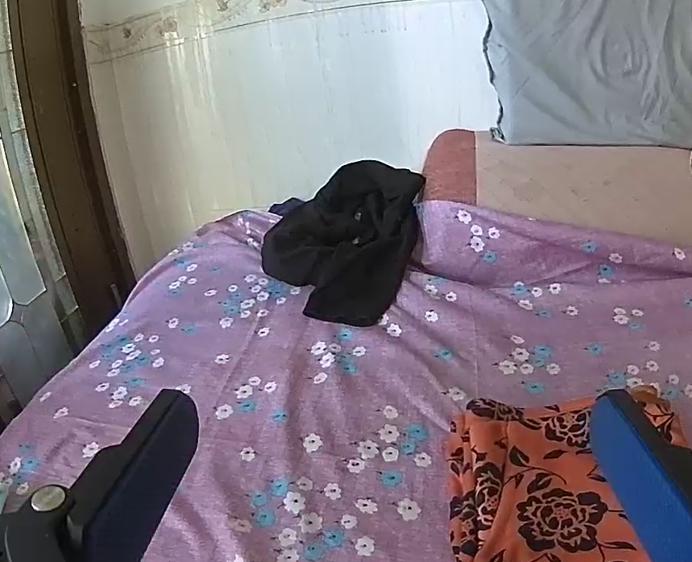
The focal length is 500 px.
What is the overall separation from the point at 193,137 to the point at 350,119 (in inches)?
16.44

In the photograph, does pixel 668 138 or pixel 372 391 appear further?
pixel 668 138

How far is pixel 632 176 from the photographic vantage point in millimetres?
757

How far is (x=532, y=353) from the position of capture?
2.057ft

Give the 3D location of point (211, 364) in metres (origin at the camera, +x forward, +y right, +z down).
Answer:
(0.687, -0.193, 0.120)

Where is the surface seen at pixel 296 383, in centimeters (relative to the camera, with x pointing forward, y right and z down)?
(62.7, -6.4, 13.2)

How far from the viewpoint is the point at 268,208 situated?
118.5 cm

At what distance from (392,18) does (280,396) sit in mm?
795

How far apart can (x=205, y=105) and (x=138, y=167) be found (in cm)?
28.8

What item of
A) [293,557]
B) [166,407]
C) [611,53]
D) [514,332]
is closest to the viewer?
[166,407]

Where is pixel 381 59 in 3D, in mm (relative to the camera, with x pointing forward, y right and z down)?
(990, 70, -476)

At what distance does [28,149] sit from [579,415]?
1.16m

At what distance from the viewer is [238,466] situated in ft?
1.66

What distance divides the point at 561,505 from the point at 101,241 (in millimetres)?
1216

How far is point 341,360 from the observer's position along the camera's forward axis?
0.67 meters

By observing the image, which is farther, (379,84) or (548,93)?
(379,84)

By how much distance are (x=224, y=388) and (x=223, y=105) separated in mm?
768

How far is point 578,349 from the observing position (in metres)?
0.62

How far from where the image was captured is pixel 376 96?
103.3 cm

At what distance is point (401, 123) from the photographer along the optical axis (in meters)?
1.05

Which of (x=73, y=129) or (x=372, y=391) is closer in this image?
(x=372, y=391)

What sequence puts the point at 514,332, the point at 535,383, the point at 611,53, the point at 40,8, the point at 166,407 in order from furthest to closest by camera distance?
the point at 40,8 → the point at 611,53 → the point at 514,332 → the point at 535,383 → the point at 166,407

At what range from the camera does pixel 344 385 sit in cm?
61.6
